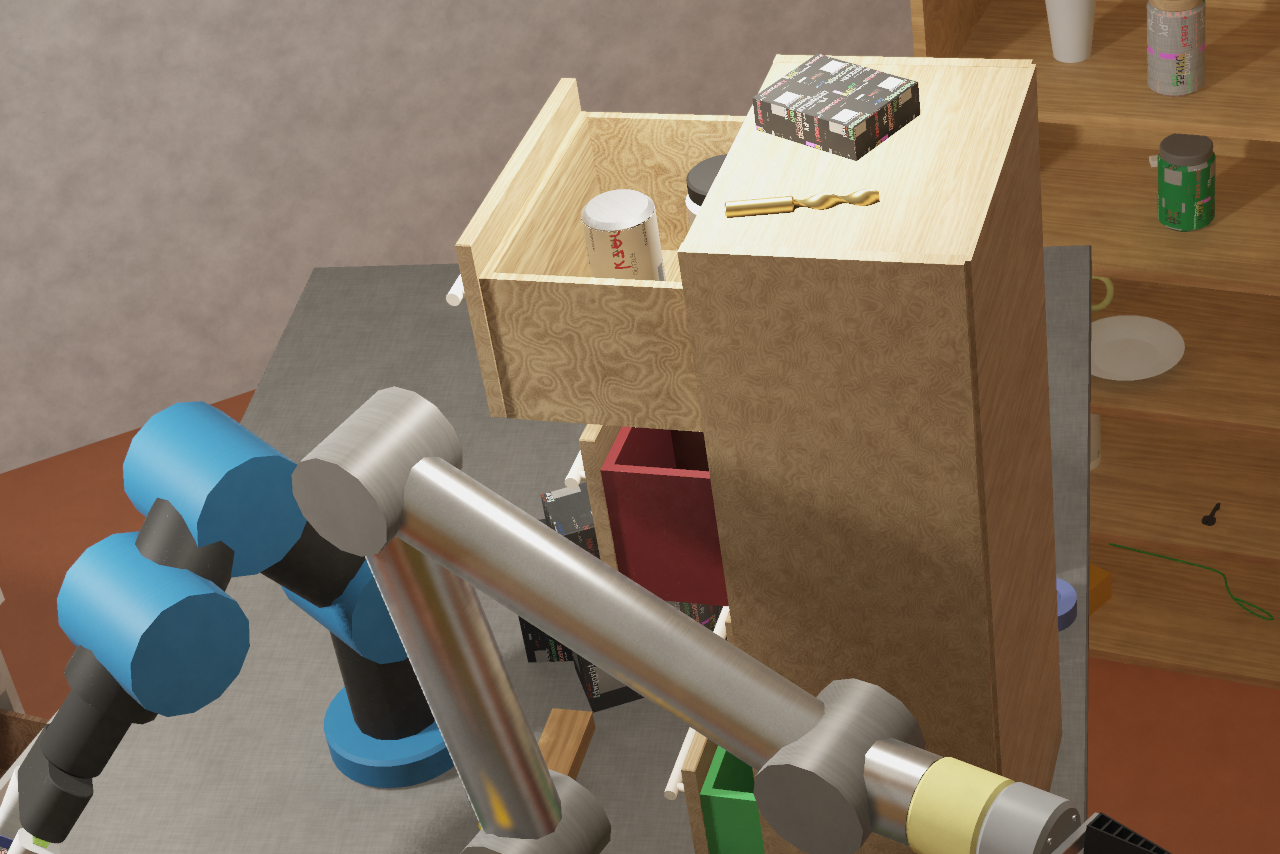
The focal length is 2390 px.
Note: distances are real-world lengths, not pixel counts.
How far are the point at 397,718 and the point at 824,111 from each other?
77.8 centimetres

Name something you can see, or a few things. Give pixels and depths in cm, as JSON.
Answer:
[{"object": "box", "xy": [837, 106], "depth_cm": 165.7}]

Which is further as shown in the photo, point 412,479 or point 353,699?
point 353,699

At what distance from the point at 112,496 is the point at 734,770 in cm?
243.4

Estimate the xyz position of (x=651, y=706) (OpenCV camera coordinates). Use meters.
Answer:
(0.011, 0.259, 2.213)

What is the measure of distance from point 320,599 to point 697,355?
561 millimetres

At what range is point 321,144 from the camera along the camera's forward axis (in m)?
4.21

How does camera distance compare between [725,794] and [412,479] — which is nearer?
[412,479]

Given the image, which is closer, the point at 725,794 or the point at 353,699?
the point at 725,794

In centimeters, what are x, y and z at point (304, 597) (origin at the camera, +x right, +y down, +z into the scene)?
(-28.9, 14.7, 205.9)

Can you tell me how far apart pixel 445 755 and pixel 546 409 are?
0.55 metres

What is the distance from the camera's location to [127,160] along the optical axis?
13.405ft

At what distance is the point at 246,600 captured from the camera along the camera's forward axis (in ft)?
7.94

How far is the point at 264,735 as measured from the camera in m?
2.25

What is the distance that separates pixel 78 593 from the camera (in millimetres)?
1891

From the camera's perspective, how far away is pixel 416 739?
2.17m

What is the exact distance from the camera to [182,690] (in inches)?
73.89

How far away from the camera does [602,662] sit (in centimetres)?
162.5
